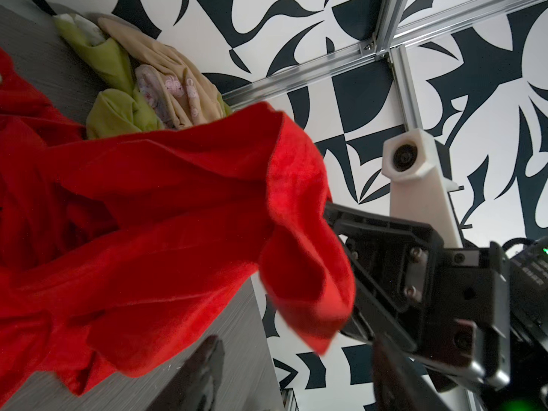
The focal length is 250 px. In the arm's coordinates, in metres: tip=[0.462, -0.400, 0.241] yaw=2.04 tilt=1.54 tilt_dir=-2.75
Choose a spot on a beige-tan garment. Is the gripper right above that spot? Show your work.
Beige-tan garment: pixel (191, 94)
Spot straight below the gripper: left of the image
Offset right in the image ≈ -0.076 m (measured in the arm's xy plane; from this camera angle, the point appears right of the landing spot)
Offset up in the image ≈ 0.319 m
Image right, in the arm's axes = (cos(yaw), sin(yaw)) = (cos(2.04), sin(2.04)) = (-0.452, 0.892)
Image up, in the arm's axes = (-sin(yaw), cos(yaw)) = (-0.892, -0.452)
Move = offset right × image right + offset up × image up = -0.076 × (-0.452, 0.892) + 0.319 × (-0.892, -0.452) = (-0.250, -0.212) m
Target = tip + move = (0.462, -0.400) + (-0.250, -0.212) = (0.212, -0.612) m
Distance to move = √((-0.250)² + (-0.212)²) = 0.328 m
Lined up (within 0.02 m)? 0.328 ≥ 0.02, so no
